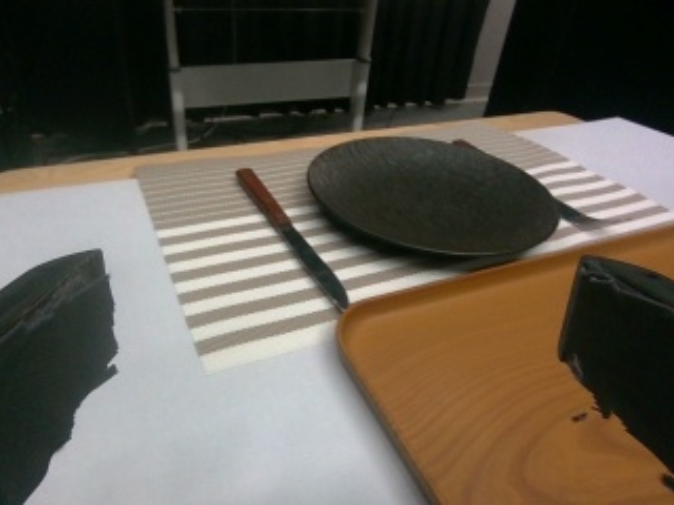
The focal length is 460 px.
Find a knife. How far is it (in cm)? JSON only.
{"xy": [319, 270], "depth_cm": 31.8}
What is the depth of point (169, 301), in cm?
29.1
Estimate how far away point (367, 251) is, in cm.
34.6
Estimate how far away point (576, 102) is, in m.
1.294
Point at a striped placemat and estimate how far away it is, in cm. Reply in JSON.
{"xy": [260, 314], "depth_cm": 28.5}
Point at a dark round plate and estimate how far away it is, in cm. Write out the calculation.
Location: (428, 194)
Edges: (309, 176), (556, 217)
Apparent size = √((556 - 309)² + (217 - 176)²) = 250 px
Actual size ≈ 20.1 cm
Distance from the camera = focal length × actual size / apparent size = 460 × 20.1 / 250 = 37.0 cm
